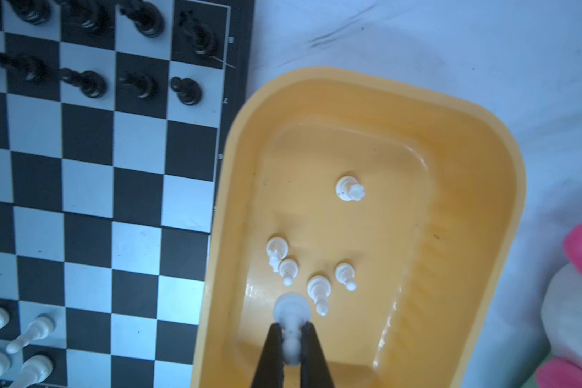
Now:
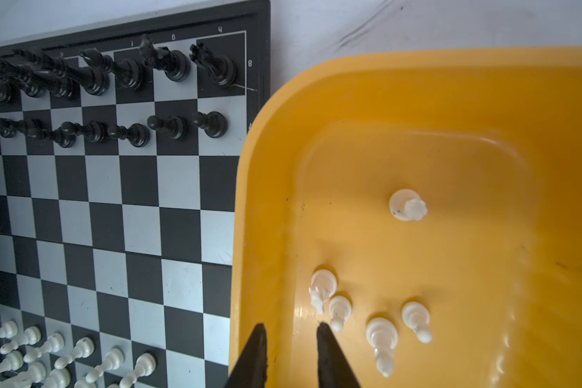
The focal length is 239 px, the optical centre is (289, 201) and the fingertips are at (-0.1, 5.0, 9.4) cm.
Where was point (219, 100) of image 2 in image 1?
[194, 68]
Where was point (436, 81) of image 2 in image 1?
[385, 101]
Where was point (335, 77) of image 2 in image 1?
[319, 81]
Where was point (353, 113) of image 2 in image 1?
[319, 109]
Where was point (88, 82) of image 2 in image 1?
[24, 6]
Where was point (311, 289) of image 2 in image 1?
[270, 251]
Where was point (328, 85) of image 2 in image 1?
[311, 85]
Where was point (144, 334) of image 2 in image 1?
[84, 299]
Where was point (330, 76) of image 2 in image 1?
[316, 79]
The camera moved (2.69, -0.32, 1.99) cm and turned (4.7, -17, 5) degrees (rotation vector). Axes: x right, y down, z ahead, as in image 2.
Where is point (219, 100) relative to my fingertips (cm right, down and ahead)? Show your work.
Same point in image 1: (194, 68)
Lens distortion: small
Without the rotation = (194, 68) rotated by (-4.7, 17, -5) degrees = (262, 106)
Shift in x = 262 - 219 = 43 px
Pixels from centre = 262 - 289 = -27 px
Depth = (focal length * move right - pixels from centre * move ahead) / shift = (239 * 2.69 - (-27) * 1.99) / 43 = (642.91 - (-53.73)) / 43 = 696.64 / 43 = 16.2 cm
Right of the camera: about -4.8 cm
Down from the camera: about -6.4 cm
Offset = (right, down, depth) - fingertips = (-4.8, -6.4, 16.2) - (-0.1, 5.0, 9.4) = (-4.7, -11.4, 6.8) cm
Between the fingers? no
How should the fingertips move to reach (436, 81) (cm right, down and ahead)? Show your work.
Same point in image 1: (385, 101)
Lens distortion: small
Without the rotation = (385, 101) rotated by (-4.7, 17, -5) degrees = (465, 95)
Shift in x = 465 - 436 = 29 px
Pixels from centre = 465 - 289 = 176 px
Depth = (focal length * move right - pixels from centre * move ahead) / shift = (239 * 2.69 - 176 * 1.99) / 29 = (642.91 - 350.24) / 29 = 292.67 / 29 = 10.1 cm
Right of the camera: about 6.2 cm
Down from the camera: about -4.7 cm
Offset = (right, down, depth) - fingertips = (6.2, -4.7, 10.1) - (-0.1, 5.0, 9.4) = (6.3, -9.7, 0.7) cm
Between the fingers? no
